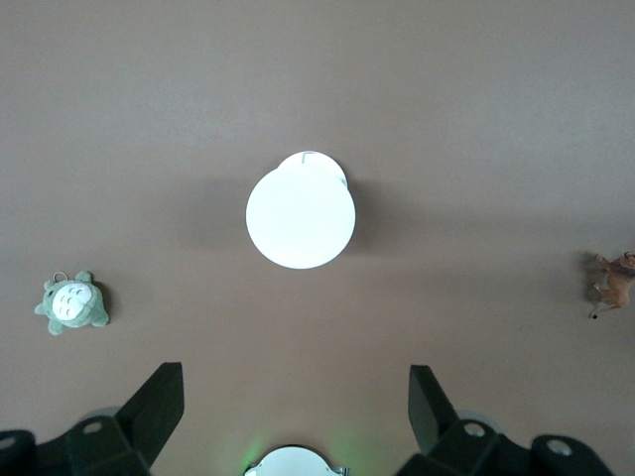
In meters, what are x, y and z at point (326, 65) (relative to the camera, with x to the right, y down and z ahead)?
(0.010, -0.268, 0.582)

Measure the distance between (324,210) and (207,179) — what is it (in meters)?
0.290

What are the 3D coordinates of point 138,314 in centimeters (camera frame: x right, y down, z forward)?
(-32.1, 12.8, 67.5)

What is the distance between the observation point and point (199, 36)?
57.6cm

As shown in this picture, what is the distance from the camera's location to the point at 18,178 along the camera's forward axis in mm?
628

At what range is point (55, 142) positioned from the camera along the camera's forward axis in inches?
24.18

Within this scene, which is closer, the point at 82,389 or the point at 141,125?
the point at 141,125

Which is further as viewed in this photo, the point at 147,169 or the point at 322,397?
the point at 322,397

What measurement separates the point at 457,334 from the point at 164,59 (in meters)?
0.655

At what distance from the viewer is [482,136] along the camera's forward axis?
0.598 metres

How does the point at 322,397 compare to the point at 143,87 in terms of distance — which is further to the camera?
the point at 322,397

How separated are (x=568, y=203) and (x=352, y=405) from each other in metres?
0.503

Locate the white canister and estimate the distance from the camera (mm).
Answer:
(299, 209), 409 mm

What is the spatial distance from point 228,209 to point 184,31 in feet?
0.908

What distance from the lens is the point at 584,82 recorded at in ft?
1.895

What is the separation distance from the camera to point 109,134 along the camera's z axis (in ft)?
2.001

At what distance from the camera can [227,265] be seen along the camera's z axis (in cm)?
65.1

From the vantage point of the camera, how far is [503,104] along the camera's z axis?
1.926 ft
